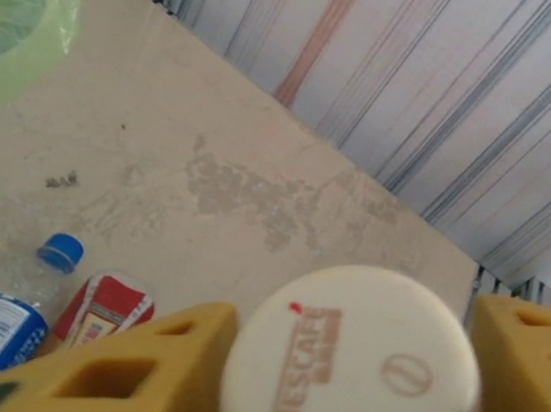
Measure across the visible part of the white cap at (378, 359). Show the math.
True size ≈ 3.5 cm
Endpoints: (227, 359), (475, 359)
Size in pixels = 475 - 227 = 248 px
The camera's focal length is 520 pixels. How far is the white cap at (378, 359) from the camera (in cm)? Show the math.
Depth = focal length * true size / size in pixels = 520 * 3.5 / 248 = 7.3 cm
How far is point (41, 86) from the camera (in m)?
0.555
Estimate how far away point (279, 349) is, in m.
0.073
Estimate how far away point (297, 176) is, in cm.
66.6
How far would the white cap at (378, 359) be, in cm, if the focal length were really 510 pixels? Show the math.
Depth = focal length * true size / size in pixels = 510 * 3.5 / 248 = 7.2 cm
